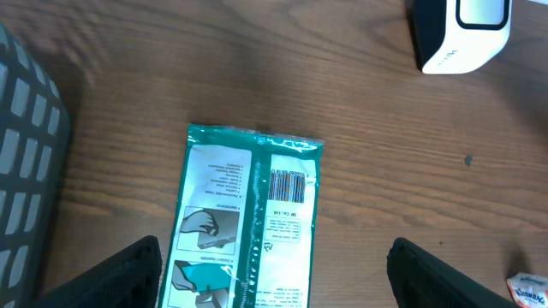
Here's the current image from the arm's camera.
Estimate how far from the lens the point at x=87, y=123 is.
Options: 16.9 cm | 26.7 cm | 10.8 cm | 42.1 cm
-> 26.7 cm
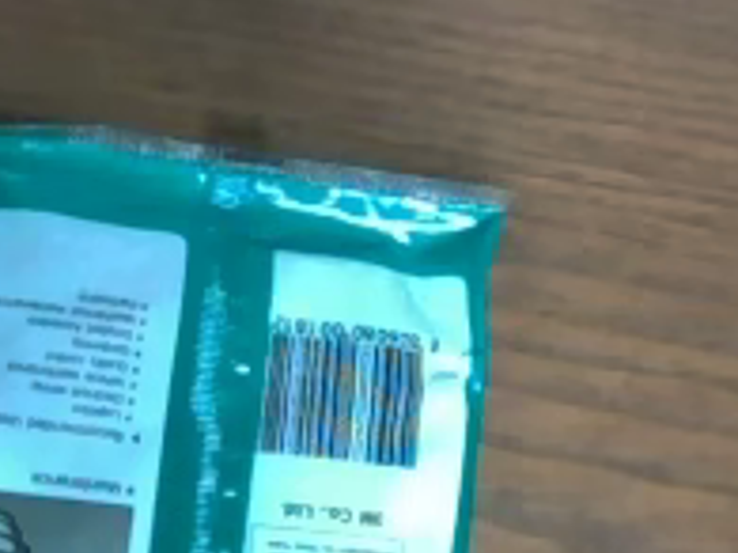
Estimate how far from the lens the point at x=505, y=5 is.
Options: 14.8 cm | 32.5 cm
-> 32.5 cm
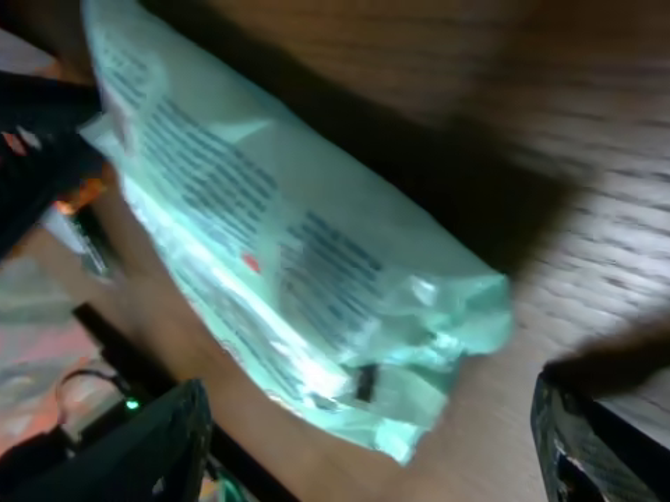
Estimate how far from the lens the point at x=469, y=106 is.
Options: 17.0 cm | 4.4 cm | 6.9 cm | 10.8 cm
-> 6.9 cm
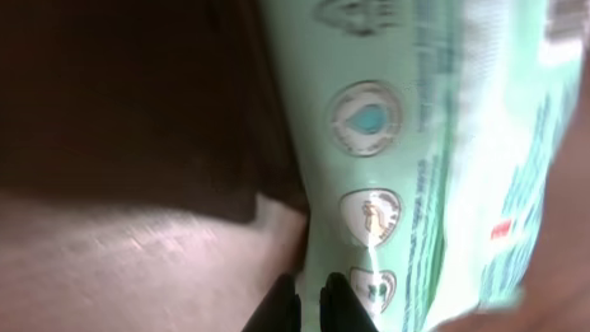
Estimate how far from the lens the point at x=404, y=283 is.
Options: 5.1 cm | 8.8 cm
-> 8.8 cm
